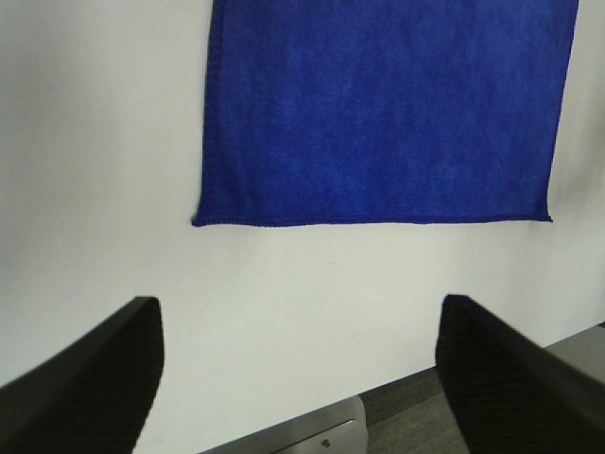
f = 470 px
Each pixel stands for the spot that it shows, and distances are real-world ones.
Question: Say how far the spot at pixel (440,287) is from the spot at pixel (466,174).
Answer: roughly 3.3 in

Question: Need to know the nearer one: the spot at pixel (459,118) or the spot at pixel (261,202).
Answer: the spot at pixel (261,202)

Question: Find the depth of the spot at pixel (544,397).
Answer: roughly 3.0 in

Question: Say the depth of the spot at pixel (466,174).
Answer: roughly 13.0 in

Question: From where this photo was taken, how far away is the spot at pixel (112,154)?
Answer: roughly 7.1 in

